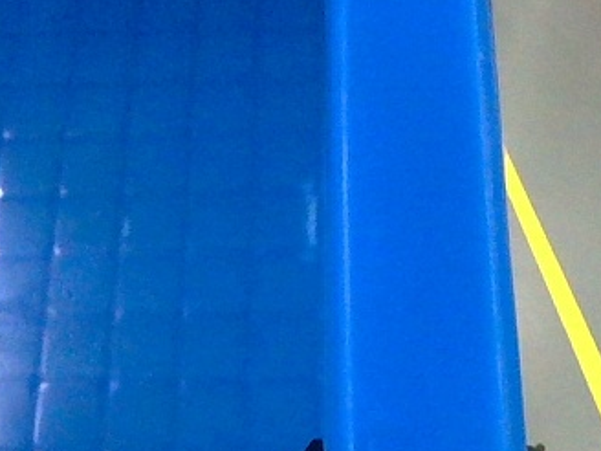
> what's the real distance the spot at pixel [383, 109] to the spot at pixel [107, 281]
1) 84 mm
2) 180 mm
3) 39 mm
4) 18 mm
2
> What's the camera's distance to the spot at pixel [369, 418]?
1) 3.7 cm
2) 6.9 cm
2
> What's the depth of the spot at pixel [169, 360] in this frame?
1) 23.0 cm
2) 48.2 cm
1
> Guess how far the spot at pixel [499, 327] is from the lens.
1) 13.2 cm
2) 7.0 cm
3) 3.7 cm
2
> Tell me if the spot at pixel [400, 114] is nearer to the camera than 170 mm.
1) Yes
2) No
1
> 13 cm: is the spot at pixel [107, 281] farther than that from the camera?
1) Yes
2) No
1
